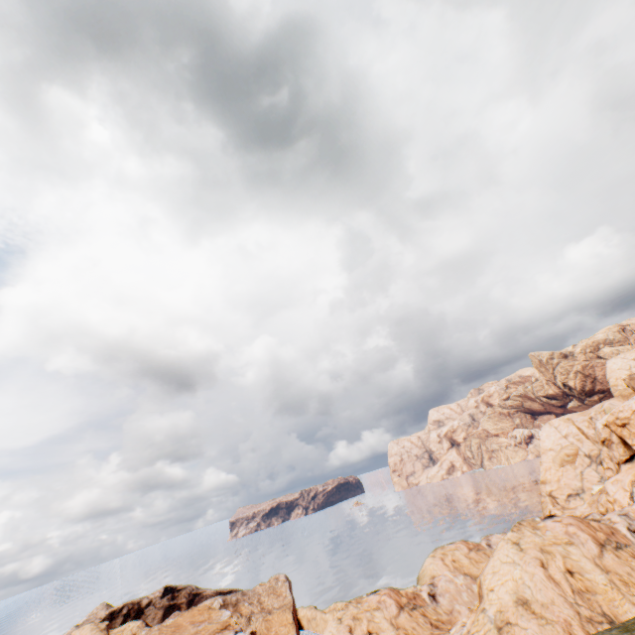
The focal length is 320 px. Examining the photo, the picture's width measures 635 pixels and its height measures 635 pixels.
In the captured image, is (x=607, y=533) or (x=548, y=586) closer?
(x=548, y=586)

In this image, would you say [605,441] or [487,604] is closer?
[487,604]

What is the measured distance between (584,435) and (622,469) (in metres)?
15.7

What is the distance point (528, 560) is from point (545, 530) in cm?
362

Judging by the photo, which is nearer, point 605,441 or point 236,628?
point 236,628

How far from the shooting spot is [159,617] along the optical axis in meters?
76.6

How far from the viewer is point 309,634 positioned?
56.1 m

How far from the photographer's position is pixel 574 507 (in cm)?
6544

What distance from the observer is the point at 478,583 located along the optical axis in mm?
24422

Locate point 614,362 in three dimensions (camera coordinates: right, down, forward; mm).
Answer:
(67797, 10300, 72438)

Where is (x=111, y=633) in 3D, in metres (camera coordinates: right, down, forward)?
(-41.50, 63.70, 64.00)

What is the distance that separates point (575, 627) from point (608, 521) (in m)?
10.6

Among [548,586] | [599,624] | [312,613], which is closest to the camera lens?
[599,624]

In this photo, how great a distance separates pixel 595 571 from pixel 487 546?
31929mm

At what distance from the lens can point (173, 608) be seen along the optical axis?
259 feet

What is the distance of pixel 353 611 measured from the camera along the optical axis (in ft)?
89.5

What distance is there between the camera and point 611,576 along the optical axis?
20562 mm

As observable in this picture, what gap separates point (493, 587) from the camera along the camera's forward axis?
22469 mm

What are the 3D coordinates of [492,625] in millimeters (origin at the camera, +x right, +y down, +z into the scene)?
(11385, 20028, 20641)

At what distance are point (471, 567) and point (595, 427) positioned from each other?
39.0 m

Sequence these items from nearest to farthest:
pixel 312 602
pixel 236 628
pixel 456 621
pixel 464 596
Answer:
pixel 456 621
pixel 464 596
pixel 236 628
pixel 312 602

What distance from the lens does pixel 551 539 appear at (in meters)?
23.3

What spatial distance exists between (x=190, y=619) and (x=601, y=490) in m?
67.9
